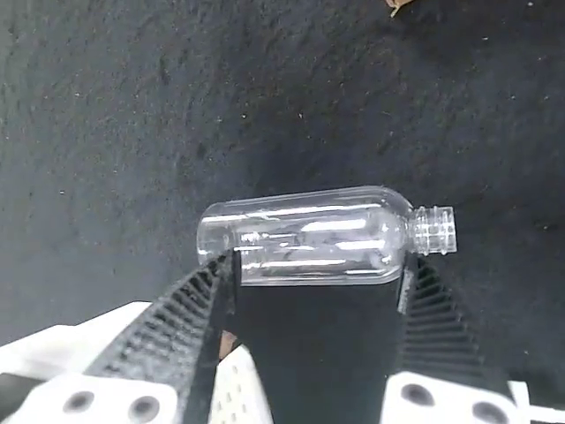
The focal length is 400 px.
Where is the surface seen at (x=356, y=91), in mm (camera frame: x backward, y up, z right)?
(-193, 56, 38)

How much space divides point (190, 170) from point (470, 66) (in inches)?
6.09

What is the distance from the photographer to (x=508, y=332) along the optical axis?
0.174 meters

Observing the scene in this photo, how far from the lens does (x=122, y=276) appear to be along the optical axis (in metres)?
0.270

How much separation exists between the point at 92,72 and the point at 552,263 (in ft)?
0.914

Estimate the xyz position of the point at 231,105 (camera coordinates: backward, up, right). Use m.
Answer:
(-0.223, 0.057, -0.025)

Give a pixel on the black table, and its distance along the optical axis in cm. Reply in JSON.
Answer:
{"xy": [107, 106], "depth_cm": 26.3}

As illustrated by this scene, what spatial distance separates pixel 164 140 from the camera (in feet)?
0.803

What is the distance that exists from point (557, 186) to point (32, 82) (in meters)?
0.329

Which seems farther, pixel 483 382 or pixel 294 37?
pixel 294 37

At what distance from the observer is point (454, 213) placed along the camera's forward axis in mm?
179

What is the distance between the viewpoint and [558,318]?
165 millimetres

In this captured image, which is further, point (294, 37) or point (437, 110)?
point (294, 37)

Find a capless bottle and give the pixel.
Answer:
(309, 233)

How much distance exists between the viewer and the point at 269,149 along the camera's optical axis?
0.215 metres

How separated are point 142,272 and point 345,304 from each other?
135mm

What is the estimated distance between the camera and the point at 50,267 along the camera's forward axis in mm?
301

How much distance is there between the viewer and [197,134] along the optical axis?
23.4 centimetres

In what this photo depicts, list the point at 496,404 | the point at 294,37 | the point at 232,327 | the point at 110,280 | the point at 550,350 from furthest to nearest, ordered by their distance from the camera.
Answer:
the point at 110,280 > the point at 232,327 > the point at 294,37 > the point at 550,350 > the point at 496,404
